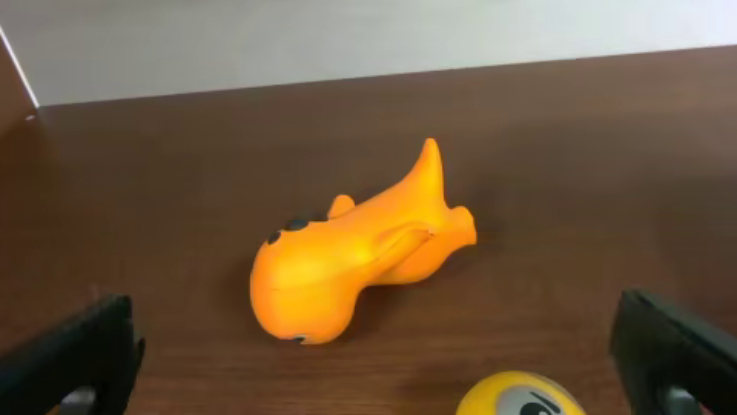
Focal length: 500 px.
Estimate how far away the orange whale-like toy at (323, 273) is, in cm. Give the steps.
Actual size ≈ 12.6 cm
Endpoints: (256, 314), (442, 201)
Size in pixels = √((442 − 256)² + (314 − 201)²) = 218 px
Distance = focal length × actual size ÷ size in pixels = 500 × 12.6 ÷ 218 = 28.9 cm
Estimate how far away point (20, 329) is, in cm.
33.4
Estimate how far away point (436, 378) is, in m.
0.267
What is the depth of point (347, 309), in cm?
28.2
